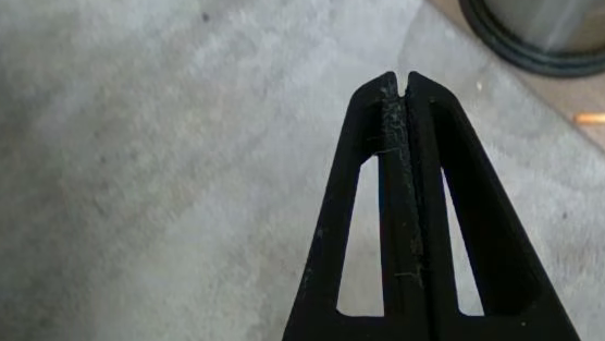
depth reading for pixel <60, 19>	0.836 m
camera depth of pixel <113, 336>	0.737 m
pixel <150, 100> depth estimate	0.799 m
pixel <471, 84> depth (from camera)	0.769 m
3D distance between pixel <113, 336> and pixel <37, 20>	0.379 m
